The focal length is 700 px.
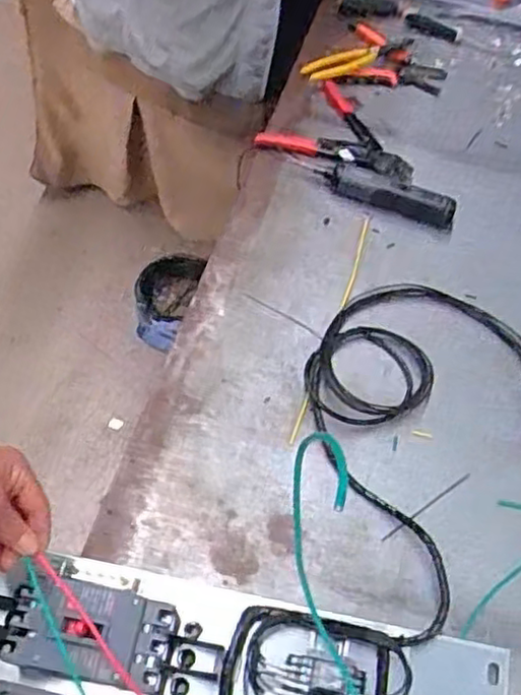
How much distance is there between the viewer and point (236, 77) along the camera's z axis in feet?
4.016

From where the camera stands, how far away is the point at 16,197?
170.0cm

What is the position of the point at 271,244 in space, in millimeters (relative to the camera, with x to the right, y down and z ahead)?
(13, -123, 860)

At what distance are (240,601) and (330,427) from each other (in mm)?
208

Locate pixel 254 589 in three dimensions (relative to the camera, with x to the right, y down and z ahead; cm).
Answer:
(-0.6, 23.0, 64.9)

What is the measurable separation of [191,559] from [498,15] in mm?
927

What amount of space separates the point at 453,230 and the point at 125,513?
1.711 feet

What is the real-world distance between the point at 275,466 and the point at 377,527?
4.70 inches

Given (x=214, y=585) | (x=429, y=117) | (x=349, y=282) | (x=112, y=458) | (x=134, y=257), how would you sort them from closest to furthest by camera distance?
(x=214, y=585), (x=349, y=282), (x=429, y=117), (x=112, y=458), (x=134, y=257)

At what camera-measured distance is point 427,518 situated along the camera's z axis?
709 mm

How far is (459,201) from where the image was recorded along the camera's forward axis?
0.912 meters

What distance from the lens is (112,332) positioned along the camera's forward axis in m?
1.463

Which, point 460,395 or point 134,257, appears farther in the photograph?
point 134,257

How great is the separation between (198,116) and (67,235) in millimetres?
513

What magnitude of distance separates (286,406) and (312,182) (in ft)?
1.009

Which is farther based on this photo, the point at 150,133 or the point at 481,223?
the point at 150,133

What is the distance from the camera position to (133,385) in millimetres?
1393

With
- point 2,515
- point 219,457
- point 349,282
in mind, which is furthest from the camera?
point 349,282

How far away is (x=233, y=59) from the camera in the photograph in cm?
119.8

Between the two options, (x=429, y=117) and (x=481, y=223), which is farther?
(x=429, y=117)

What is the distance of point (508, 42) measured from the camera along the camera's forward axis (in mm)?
1089

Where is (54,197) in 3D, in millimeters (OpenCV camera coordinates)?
(-483, -348, 1669)

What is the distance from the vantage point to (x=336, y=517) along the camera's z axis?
697 mm
